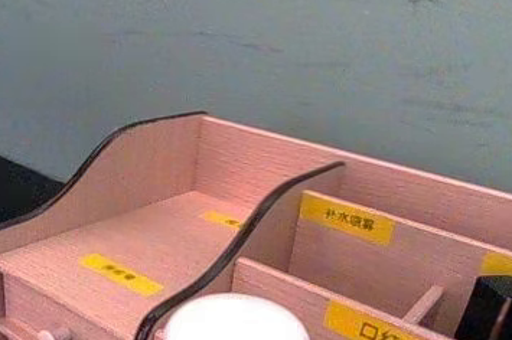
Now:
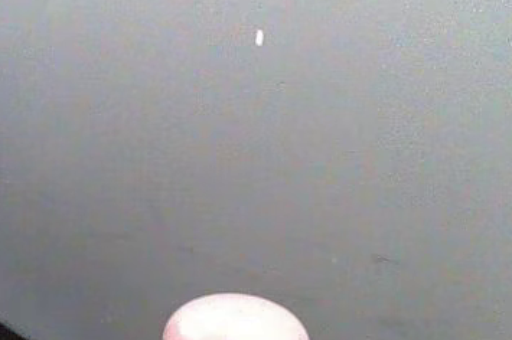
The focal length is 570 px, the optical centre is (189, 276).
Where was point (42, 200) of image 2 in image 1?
[34, 8]
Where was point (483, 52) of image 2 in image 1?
out of view
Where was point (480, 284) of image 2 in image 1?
out of view
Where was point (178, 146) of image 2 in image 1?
out of view
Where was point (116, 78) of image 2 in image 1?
out of view
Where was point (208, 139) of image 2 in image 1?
out of view
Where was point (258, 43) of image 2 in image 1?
out of view
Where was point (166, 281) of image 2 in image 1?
[176, 74]
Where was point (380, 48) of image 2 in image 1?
out of view
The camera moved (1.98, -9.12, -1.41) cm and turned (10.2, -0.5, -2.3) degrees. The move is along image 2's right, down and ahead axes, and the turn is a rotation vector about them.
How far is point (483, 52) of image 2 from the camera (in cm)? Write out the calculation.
Match in image 1: out of view, so can't triangulate
Depth ≈ 32.9 cm
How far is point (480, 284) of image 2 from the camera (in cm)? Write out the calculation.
Match in image 1: out of view, so can't triangulate
Depth ≈ 35.2 cm
